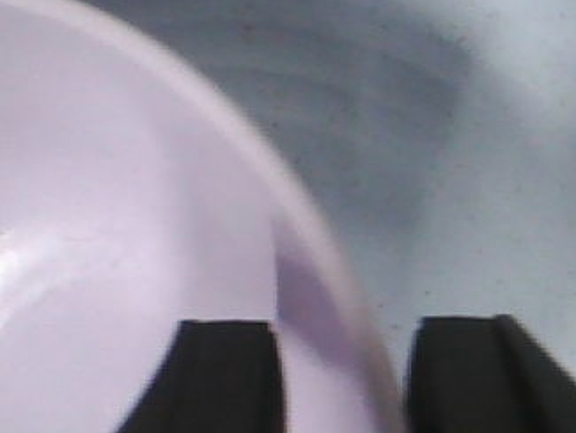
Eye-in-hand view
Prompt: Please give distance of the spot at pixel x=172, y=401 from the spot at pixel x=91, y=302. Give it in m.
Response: 0.071

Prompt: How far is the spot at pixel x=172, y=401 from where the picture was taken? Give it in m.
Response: 0.098

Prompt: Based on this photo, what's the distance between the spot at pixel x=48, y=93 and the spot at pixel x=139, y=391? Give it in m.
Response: 0.052

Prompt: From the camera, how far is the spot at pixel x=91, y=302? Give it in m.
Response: 0.165

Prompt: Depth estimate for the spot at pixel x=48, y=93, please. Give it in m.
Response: 0.141

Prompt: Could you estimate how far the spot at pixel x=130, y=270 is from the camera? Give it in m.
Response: 0.162

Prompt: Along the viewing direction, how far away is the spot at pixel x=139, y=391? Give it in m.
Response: 0.153

